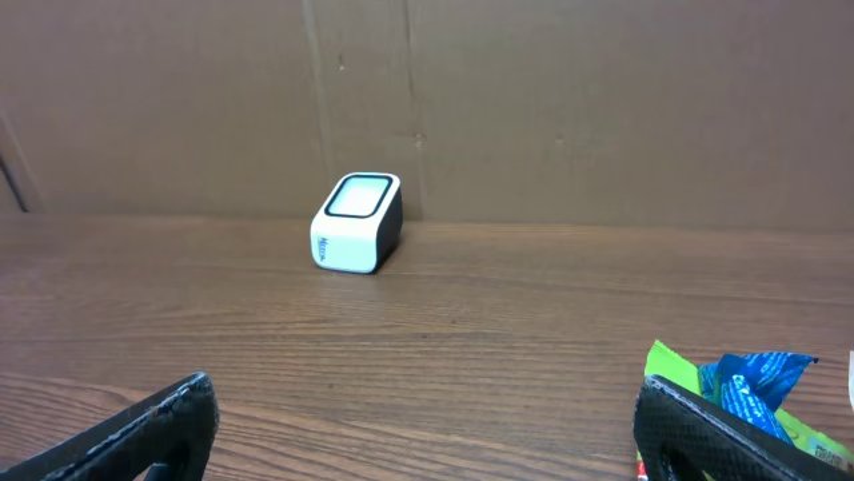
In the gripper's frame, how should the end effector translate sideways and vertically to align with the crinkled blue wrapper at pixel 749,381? Right by 16.7 centimeters / down by 8.7 centimeters.
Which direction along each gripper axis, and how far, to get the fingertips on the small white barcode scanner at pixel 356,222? Left by 8.1 centimeters / down by 12.5 centimeters / forward by 40.3 centimeters.
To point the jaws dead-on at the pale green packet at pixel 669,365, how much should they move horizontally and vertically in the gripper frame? Right by 15.3 centimeters / down by 11.2 centimeters.
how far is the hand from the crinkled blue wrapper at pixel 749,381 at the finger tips About 21.3 centimeters.
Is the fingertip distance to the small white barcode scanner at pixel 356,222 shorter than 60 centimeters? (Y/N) Y.
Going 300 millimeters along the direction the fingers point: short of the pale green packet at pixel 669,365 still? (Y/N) N.
